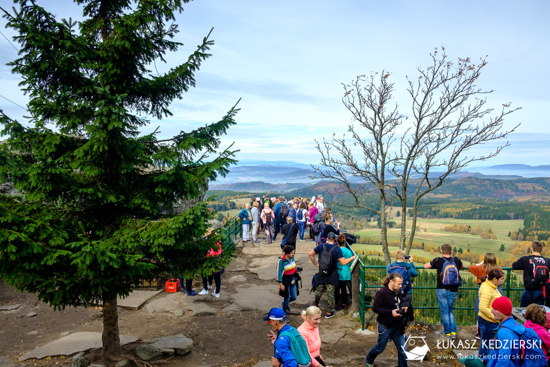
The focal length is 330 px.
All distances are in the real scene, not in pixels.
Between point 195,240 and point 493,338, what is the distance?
545 centimetres

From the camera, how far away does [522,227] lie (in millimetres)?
56031

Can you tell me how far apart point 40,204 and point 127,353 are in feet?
10.7

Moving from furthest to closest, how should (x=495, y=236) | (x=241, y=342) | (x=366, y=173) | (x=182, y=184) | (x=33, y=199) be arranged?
(x=495, y=236) → (x=366, y=173) → (x=241, y=342) → (x=182, y=184) → (x=33, y=199)

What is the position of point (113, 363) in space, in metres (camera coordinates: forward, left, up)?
(5.96, 2.88, -3.21)

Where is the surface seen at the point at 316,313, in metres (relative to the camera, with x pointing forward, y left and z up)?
(4.13, -0.51, -1.60)

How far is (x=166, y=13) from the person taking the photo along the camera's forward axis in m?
5.98

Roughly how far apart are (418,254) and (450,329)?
26337 millimetres

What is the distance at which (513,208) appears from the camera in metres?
69.6

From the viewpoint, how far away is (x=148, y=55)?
6082 millimetres

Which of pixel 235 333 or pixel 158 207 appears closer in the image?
pixel 158 207

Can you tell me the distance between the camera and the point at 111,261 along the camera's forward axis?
14.7 ft

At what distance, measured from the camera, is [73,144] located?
5.64 meters

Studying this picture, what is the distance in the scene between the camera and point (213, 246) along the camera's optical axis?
592cm

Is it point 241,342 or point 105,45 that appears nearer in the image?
point 105,45

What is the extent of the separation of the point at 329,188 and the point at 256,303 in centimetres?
5574

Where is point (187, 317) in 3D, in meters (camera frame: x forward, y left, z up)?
(8.65, 2.26, -3.46)

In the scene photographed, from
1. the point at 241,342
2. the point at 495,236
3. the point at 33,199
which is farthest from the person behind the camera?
the point at 495,236

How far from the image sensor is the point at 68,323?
28.2 ft

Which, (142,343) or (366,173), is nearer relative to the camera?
(142,343)

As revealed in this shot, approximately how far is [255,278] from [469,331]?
6662 millimetres

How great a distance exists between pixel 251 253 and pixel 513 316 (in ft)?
33.0

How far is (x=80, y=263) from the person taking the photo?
427 cm
